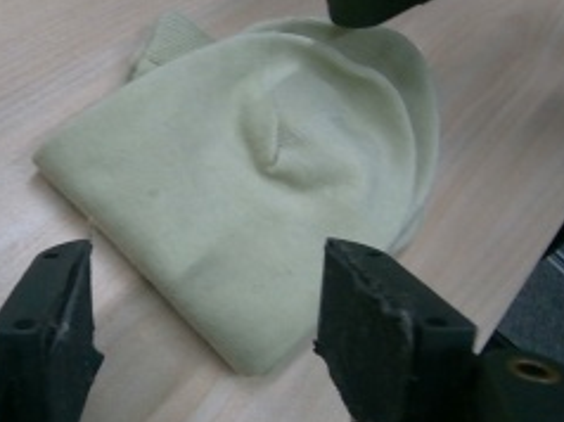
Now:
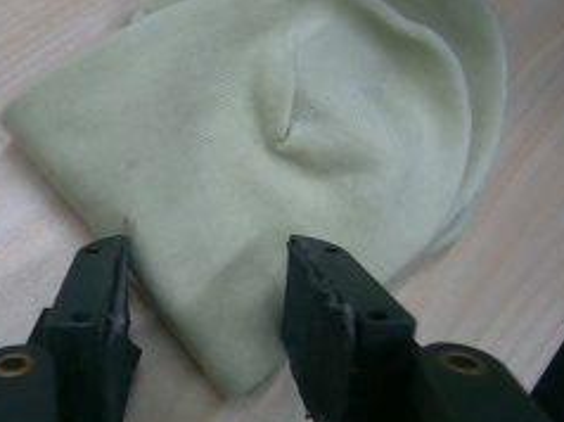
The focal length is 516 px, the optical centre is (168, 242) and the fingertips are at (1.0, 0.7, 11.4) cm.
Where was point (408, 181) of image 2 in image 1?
[375, 188]
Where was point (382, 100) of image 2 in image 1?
[346, 126]
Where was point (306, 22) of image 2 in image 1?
[277, 68]
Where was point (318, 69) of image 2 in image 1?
[293, 105]
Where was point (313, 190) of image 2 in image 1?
[301, 203]
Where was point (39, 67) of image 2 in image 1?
[63, 91]
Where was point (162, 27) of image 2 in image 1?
[166, 79]
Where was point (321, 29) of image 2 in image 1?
[290, 74]
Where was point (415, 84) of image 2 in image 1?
[368, 112]
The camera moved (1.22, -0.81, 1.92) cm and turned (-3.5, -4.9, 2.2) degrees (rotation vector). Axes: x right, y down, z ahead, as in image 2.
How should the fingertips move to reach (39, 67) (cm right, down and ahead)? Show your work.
In image 1: (63, 91)
Lens distortion: small
Corrected for the turn = (63, 91) rotated by (3.5, 4.9, -2.2) degrees = (100, 62)
Parallax in x = 100 - 39 = 61 px
Pixels from centre = 100 - 168 = -68 px
Depth = (focal length * move right - pixels from centre * move ahead) / parallax = (516 * 1.22 - (-68) * 1.92) / 61 = (629.52 - (-130.56)) / 61 = 760.08 / 61 = 12.5 cm
Right of the camera = (x - centre x) * depth / focal length = (39 - 168) * 12.5 / 516 = -3.1 cm
Down from the camera = (y - centre y) * depth / focal length = (67 - 242) * 12.5 / 516 = -4.2 cm
Offset = (right, down, depth) - fingertips = (-3.1, -4.2, 12.5) - (1.0, 0.7, 11.4) = (-4.1, -4.9, 1.1) cm
Between the fingers? no
